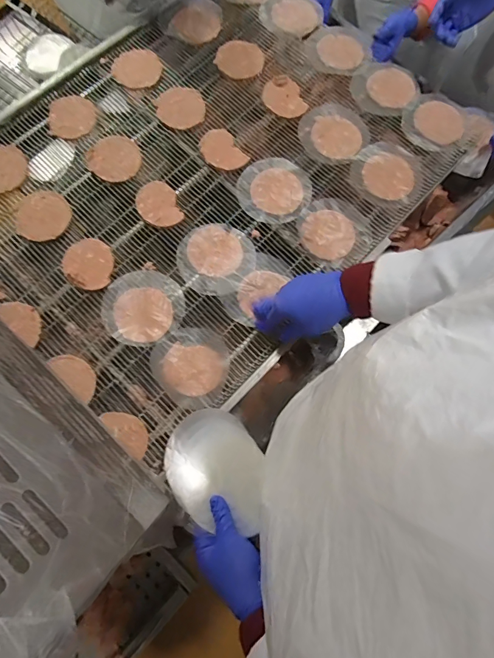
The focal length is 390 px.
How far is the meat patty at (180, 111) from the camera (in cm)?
69.1
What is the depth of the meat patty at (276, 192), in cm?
65.4
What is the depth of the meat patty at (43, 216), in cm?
62.7
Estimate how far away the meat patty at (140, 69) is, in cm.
71.5
